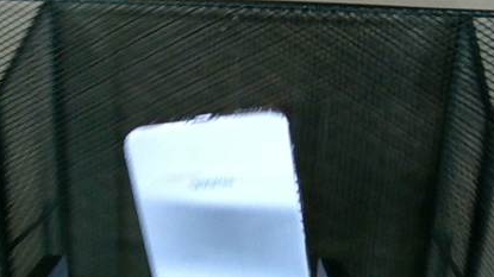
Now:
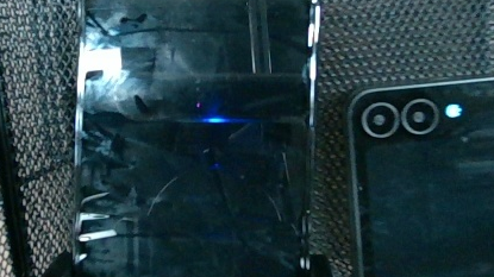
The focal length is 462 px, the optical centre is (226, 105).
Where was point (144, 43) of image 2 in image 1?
out of view
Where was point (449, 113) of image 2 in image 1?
out of view
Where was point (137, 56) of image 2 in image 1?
out of view
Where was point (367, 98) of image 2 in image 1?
out of view
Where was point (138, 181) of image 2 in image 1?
out of view
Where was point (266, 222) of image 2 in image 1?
out of view
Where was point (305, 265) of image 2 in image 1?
on the gripper
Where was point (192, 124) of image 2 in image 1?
out of view
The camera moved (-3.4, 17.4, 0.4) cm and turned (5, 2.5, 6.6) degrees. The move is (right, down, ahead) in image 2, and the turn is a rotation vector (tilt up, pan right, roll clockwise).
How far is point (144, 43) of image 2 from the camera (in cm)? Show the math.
In image 1: out of view, so can't triangulate
Estimated depth: about 13.1 cm
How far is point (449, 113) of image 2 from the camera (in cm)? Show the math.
In image 1: out of view, so can't triangulate
Estimated depth: about 15.3 cm
